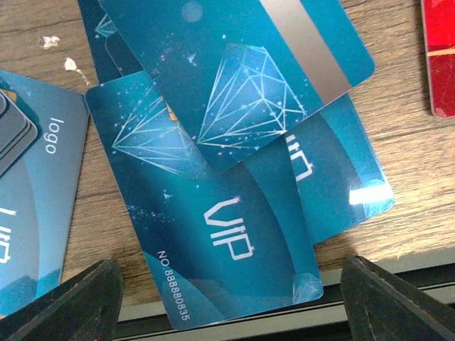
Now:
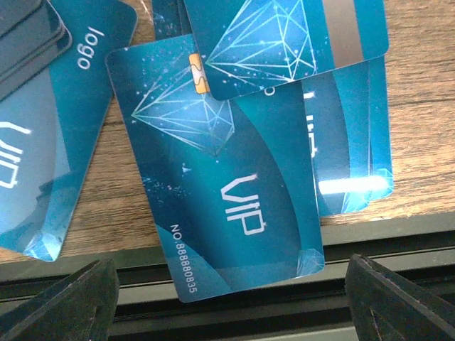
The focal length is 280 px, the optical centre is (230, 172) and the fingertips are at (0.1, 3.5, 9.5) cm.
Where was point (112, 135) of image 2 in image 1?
[84, 207]
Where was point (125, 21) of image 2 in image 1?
[80, 107]
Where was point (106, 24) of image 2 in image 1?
[64, 113]
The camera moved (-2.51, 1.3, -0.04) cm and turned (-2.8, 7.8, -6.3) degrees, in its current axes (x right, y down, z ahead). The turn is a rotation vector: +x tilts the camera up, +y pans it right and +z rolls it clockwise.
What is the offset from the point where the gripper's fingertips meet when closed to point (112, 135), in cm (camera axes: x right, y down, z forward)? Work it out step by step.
Match in image 1: (84, 207)
Lens distortion: small
Corrected for the turn = (84, 207) rotated by (2.8, -7.8, 6.3) degrees = (30, 176)
Shift in x = 30 − 112 = -82 px
Pixels from centre = 30 − 230 = -200 px
Depth = (focal length × move right − pixels from centre × move ahead) ÷ shift = (280 × (-2.51) − (-200) × (-0.04)) ÷ (-82) = (-702.8 − 8) ÷ (-82) = -710.8 ÷ (-82) = 8.7 cm
Right of the camera = (x − centre x) × depth ÷ focal length = (112 − 230) × 8.7 ÷ 280 = -3.7 cm
Down from the camera = (y − centre y) × depth ÷ focal length = (135 − 172) × 8.7 ÷ 280 = -1.1 cm
Offset = (right, down, depth) − fingertips = (-3.7, -1.1, 8.7) − (0.1, 3.5, 9.5) = (-3.8, -4.6, -0.8) cm
Is that point where the fingertips would close? no
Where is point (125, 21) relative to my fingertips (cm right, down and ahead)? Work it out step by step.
Match in image 1: (80, 107)
Lens distortion: small
Corrected for the turn = (80, 107) rotated by (2.8, -7.8, 6.3) degrees = (34, 66)
Shift in x = 34 − 125 = -91 px
Pixels from centre = 34 − 230 = -196 px
Depth = (focal length × move right − pixels from centre × move ahead) ÷ shift = (280 × (-2.51) − (-196) × (-0.04)) ÷ (-91) = (-702.8 − 7.84) ÷ (-91) = -710.64 ÷ (-91) = 7.8 cm
Right of the camera = (x − centre x) × depth ÷ focal length = (125 − 230) × 7.8 ÷ 280 = -2.9 cm
Down from the camera = (y − centre y) × depth ÷ focal length = (21 − 172) × 7.8 ÷ 280 = -4.2 cm
Offset = (right, down, depth) − fingertips = (-2.9, -4.2, 7.8) − (0.1, 3.5, 9.5) = (-3.0, -7.7, -1.7) cm
Is that point where the fingertips would close? no
